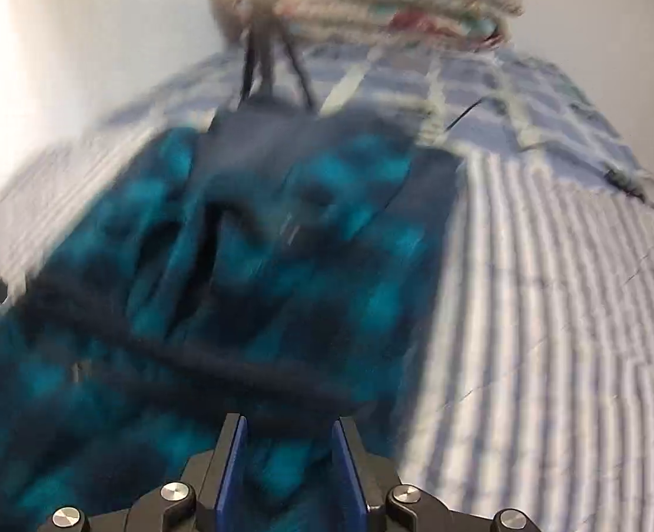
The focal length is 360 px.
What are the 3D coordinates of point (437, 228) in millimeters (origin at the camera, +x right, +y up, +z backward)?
(78, 27, -244)

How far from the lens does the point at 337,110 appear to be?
0.463 m

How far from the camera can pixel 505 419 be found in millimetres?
173

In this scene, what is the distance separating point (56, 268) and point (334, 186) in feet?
0.726

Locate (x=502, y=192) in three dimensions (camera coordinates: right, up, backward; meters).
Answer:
(0.170, 0.075, -0.315)

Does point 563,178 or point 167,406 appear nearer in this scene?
point 167,406

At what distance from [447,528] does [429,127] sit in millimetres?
451

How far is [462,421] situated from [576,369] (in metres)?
0.097

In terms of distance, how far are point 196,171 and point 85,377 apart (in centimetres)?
21.3

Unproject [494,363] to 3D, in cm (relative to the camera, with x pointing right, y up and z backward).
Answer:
(10.5, -5.5, -19.8)

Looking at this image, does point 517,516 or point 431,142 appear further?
point 431,142

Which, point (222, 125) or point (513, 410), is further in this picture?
point (222, 125)

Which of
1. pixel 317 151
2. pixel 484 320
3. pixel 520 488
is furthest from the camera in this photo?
pixel 317 151

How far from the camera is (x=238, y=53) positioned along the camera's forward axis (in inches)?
30.39

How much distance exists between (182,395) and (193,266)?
7.7 cm

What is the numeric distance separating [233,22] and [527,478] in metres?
1.105

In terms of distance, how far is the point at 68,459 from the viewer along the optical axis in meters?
0.138

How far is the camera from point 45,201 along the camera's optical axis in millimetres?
344

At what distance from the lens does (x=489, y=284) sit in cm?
24.1

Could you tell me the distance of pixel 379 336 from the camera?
18.5 centimetres

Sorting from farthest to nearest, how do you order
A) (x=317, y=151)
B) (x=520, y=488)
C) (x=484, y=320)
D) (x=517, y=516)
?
1. (x=317, y=151)
2. (x=484, y=320)
3. (x=520, y=488)
4. (x=517, y=516)

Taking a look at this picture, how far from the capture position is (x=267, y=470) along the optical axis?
0.459 ft

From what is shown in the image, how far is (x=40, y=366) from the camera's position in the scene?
0.585 feet
